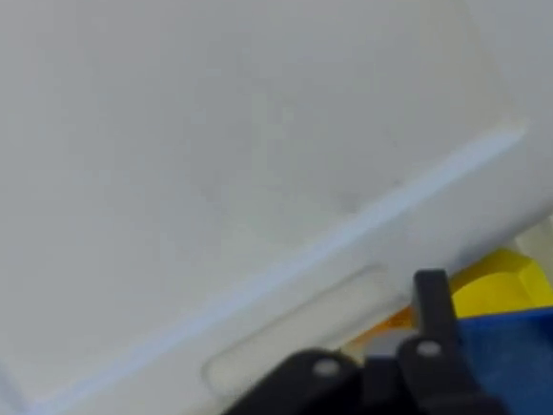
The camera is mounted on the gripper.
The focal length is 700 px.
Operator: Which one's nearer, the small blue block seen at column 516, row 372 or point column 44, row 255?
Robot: The small blue block seen at column 516, row 372
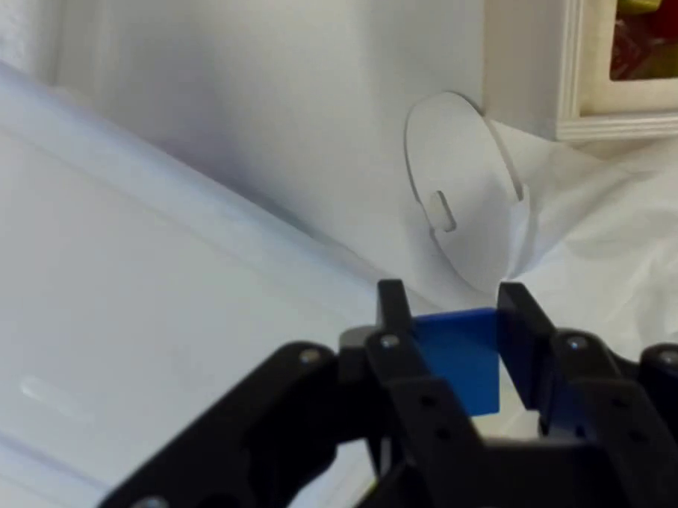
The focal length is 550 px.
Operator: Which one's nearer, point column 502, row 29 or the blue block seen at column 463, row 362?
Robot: The blue block seen at column 463, row 362
